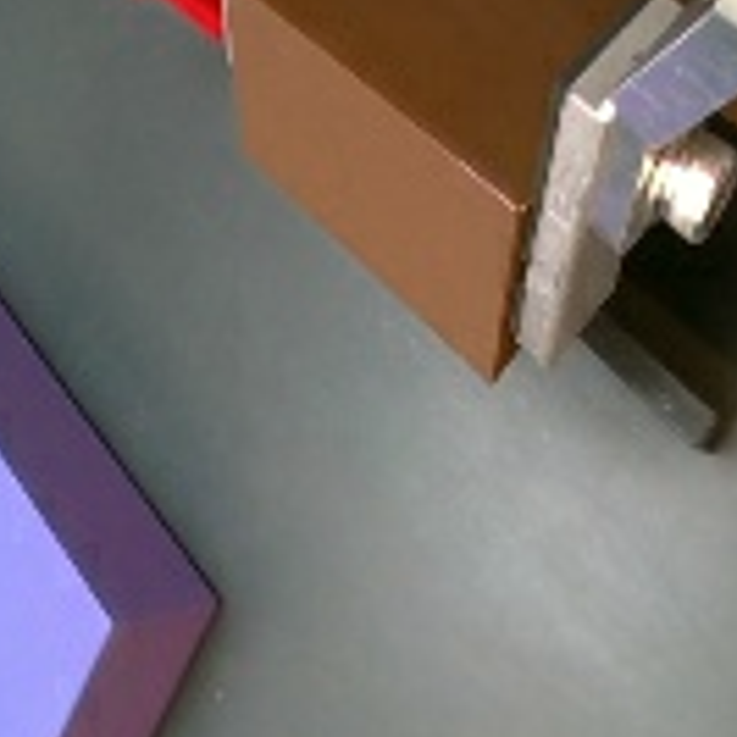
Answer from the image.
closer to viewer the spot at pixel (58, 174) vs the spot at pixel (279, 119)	the spot at pixel (279, 119)
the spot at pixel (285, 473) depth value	10.7 in
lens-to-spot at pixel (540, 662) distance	9.3 in
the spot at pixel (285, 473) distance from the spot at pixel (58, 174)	5.2 in
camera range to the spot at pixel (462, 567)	9.7 in
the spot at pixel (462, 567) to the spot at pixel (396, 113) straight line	5.3 in
